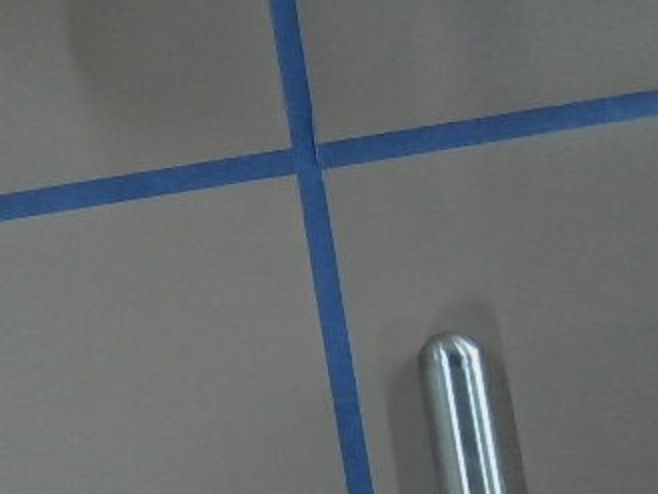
Q: distance camera the surface at (209, 15)
Give it in cm. A rough figure will do. Tell me briefly.
A: Somewhere near 35 cm.
Q: Please tell me the depth of the surface at (313, 315) as seen from the camera. Give it in cm. A rough figure will do. Tell me briefly.
A: I'd estimate 35 cm.
Q: What distance is there between the surface at (647, 319) and the surface at (39, 137), in cm? A rough figure will do. Tell me briefly.
A: Just about 24 cm.
Q: Can you tell how far the surface at (185, 471) is from the camera, in cm? A rough figure will do. Tell me briefly.
A: Approximately 34 cm.
Q: Depth of the surface at (353, 263) from the viewer, in cm? A rough figure will do. Tell me briefly.
A: 36 cm or so.
